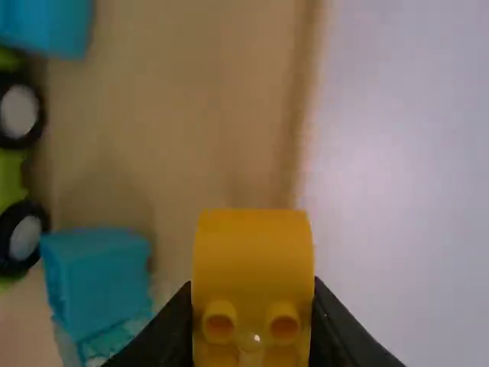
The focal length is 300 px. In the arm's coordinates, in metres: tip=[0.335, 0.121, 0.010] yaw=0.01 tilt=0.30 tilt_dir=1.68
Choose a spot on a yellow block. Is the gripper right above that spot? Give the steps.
Yellow block: pixel (252, 267)
Where the gripper would land: (252, 294)
Gap right in the picture ~ 0.000 m
Gap up in the picture ~ 0.017 m
Picture right, in the arm's axes = (cos(yaw), sin(yaw)) = (cos(0.01), sin(0.01)) = (1.000, 0.010)
Picture up, in the arm's axes = (-sin(yaw), cos(yaw)) = (-0.010, 1.000)
Move = gap right * picture right + gap up * picture up = 0.000 * (1.000, 0.010) + 0.017 * (-0.010, 1.000) = (0.000, 0.017) m
Goal = tip + move = (0.335, 0.121) + (0.000, 0.017) = (0.335, 0.138) m
Length of the move = sqrt(0.000**2 + 0.017**2) = 0.017 m
Lined up (within 0.02 m)? 0.017 < 0.02, so yes
